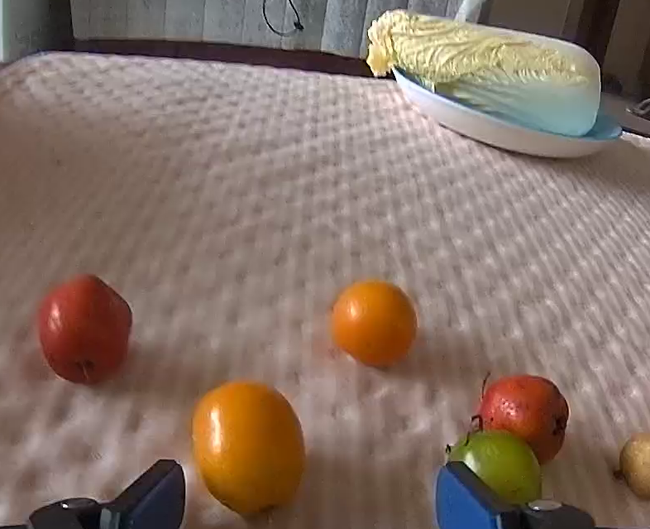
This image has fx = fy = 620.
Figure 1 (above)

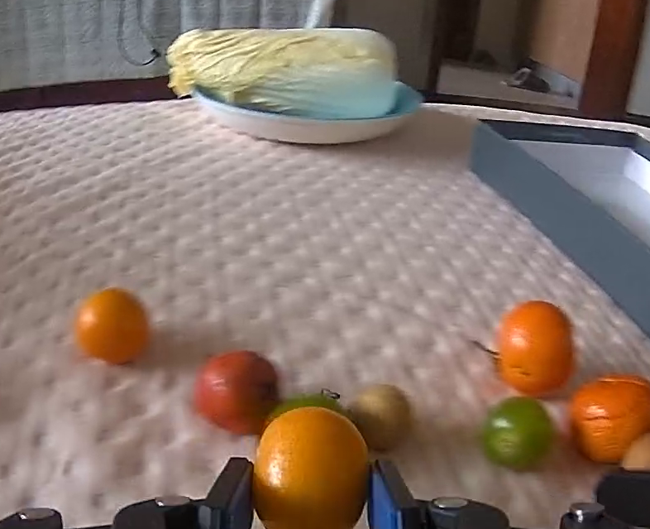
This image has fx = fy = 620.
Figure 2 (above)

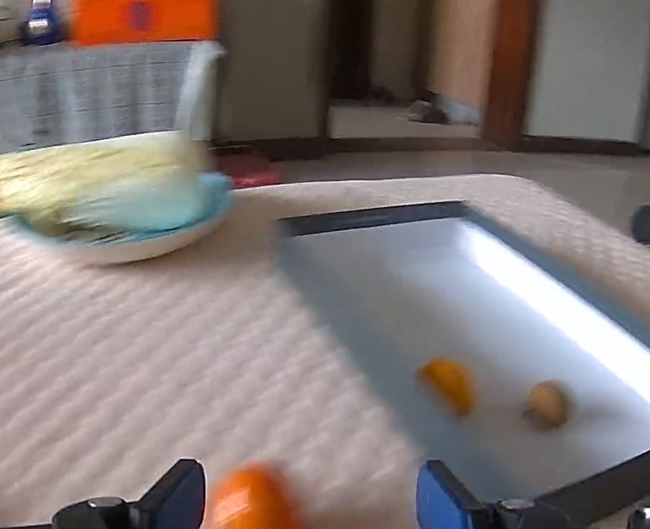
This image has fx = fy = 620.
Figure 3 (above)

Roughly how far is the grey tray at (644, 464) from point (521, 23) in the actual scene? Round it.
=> 105 in
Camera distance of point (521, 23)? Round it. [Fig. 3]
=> 99 in
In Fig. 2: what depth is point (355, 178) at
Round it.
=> 17 in
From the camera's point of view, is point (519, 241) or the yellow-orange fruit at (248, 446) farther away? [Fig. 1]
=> point (519, 241)
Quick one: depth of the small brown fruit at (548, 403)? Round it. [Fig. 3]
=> 12 in
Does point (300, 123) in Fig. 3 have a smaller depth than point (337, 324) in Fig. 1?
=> no
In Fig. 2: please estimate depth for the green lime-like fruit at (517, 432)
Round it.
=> 8 in
